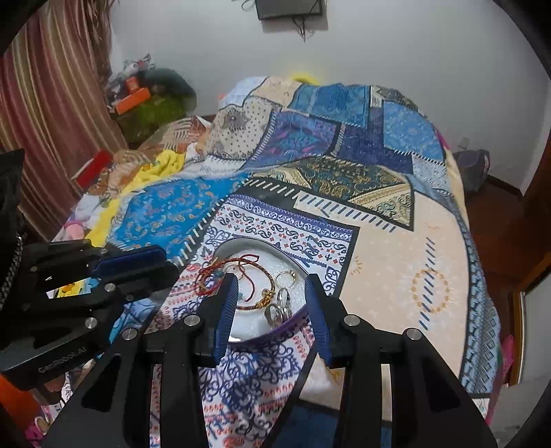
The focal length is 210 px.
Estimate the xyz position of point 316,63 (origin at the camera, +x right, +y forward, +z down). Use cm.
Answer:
(30.6, 102.4, -103.8)

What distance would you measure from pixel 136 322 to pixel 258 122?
0.574 meters

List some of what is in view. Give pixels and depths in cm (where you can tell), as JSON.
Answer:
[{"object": "dish", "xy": [291, 322], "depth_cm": 15.9}, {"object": "gold bracelet", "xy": [261, 303]}]

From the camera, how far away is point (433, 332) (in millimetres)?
148

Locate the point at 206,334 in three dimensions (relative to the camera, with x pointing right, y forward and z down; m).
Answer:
(-0.023, 0.072, 0.041)

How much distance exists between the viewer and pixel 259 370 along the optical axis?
0.488ft

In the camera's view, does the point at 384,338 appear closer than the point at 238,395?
Yes

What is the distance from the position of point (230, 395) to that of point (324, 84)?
1515mm

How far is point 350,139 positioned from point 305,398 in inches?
22.16

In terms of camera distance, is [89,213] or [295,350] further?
[89,213]

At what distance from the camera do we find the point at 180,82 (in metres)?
1.266

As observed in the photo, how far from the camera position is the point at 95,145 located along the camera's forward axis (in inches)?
49.47

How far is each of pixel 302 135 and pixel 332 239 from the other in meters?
0.364

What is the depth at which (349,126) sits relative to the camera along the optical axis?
0.528m

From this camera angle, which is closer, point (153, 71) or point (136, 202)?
point (136, 202)

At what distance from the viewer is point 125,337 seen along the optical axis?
0.060 meters

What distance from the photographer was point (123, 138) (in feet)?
4.743

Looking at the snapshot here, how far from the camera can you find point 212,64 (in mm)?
1205
